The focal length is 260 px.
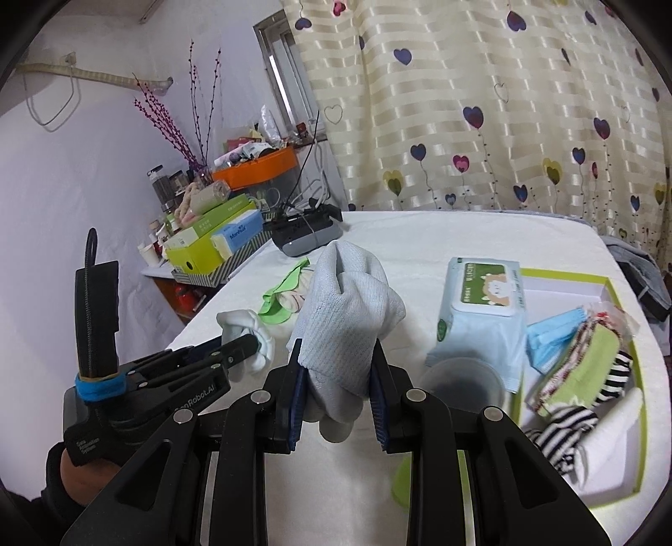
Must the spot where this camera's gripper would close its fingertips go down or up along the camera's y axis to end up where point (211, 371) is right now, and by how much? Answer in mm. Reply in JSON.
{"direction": "down", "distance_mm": 19}

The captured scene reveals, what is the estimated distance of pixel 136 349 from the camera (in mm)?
911

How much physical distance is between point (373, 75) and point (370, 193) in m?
0.333

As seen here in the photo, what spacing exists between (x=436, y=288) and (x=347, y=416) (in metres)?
0.280

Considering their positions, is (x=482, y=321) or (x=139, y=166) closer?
(x=482, y=321)

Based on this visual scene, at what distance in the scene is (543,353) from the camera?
7.11 inches

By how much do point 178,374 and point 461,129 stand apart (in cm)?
74.8

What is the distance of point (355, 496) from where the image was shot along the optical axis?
0.159 metres

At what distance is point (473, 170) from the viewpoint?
58.3 cm

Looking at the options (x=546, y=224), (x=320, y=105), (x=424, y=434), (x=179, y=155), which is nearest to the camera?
(x=424, y=434)

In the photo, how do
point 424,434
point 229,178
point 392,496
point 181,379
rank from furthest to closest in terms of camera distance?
point 229,178 > point 392,496 > point 181,379 > point 424,434

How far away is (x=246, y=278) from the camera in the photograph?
20.25 inches

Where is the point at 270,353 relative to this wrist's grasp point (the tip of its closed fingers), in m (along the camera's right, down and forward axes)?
(-0.057, 0.027, 0.088)

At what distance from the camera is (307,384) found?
0.313 ft

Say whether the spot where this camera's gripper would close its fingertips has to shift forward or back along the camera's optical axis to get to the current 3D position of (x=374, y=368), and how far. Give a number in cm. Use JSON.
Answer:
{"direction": "back", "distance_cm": 3.5}

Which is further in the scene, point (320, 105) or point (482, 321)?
point (320, 105)

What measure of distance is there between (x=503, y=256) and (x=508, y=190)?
1.145 ft

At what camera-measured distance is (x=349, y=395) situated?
0.318ft

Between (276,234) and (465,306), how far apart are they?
414mm

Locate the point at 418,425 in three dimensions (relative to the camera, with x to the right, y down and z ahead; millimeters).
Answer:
(25, 43, 66)

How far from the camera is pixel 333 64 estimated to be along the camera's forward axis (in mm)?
475

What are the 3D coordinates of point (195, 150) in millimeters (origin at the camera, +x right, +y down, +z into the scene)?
(-571, -536, 850)

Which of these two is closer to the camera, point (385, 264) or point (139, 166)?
point (385, 264)

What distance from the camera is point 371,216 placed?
0.580 m

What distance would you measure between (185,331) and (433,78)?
31.83 inches

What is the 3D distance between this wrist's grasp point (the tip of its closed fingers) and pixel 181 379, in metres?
0.097

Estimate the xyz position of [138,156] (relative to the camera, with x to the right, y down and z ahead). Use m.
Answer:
(-0.861, -0.549, 0.791)
